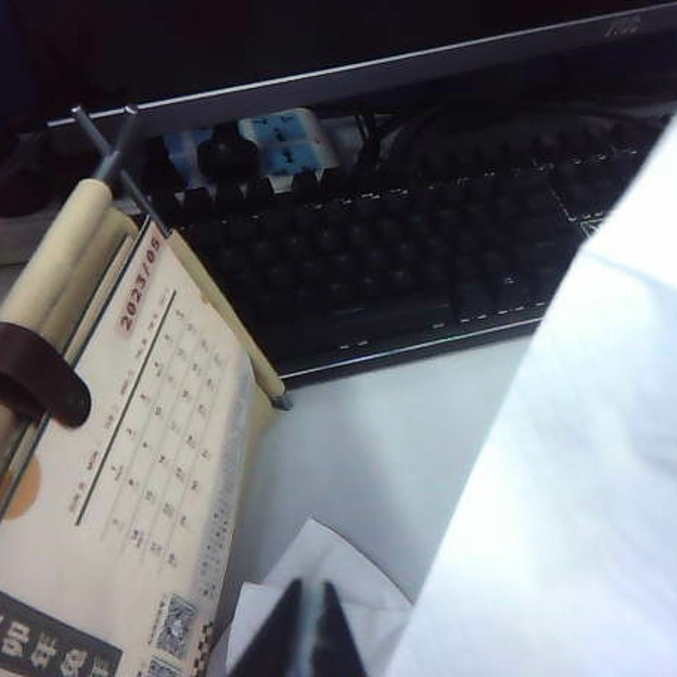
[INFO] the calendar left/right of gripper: left
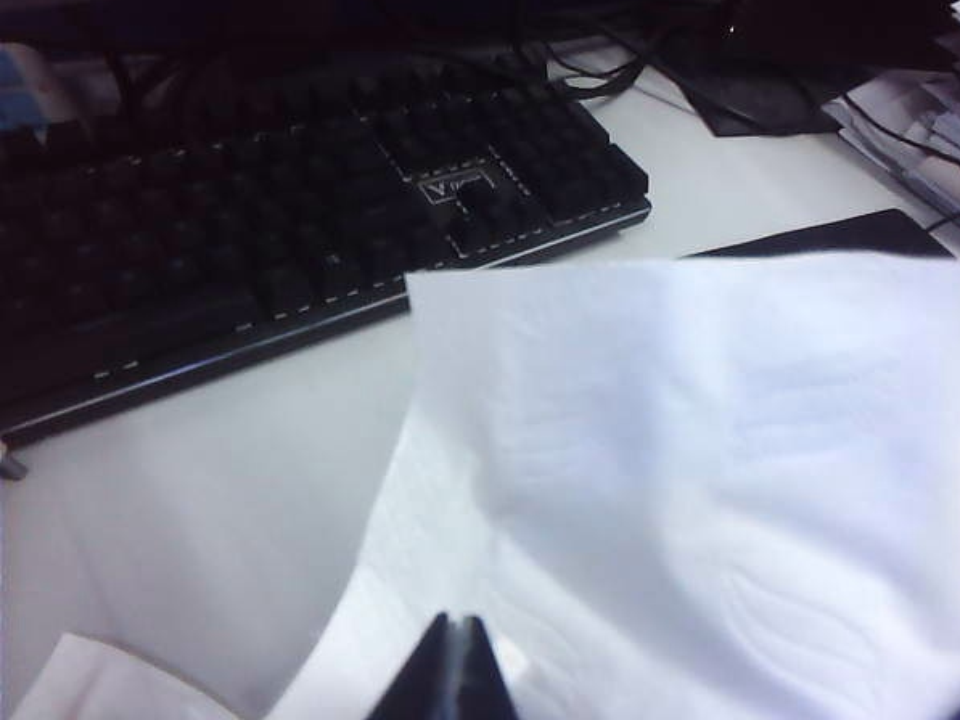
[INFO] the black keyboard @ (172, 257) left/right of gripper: left
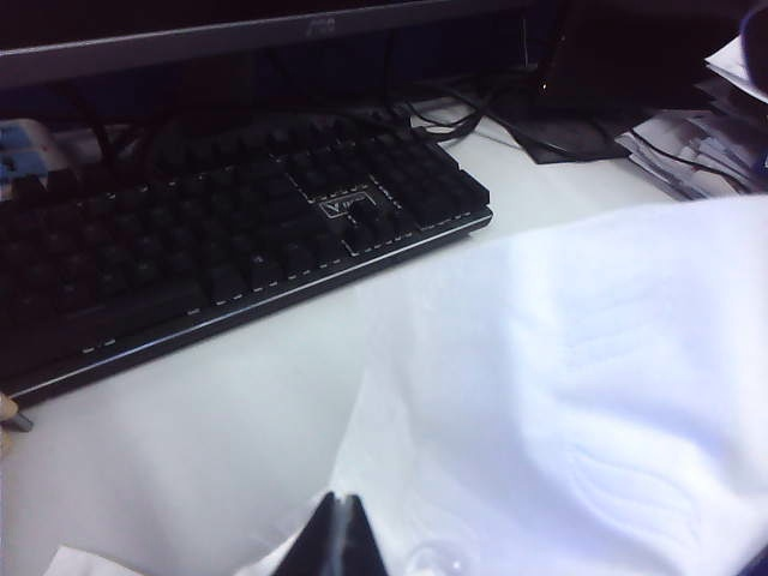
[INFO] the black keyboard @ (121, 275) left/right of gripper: left
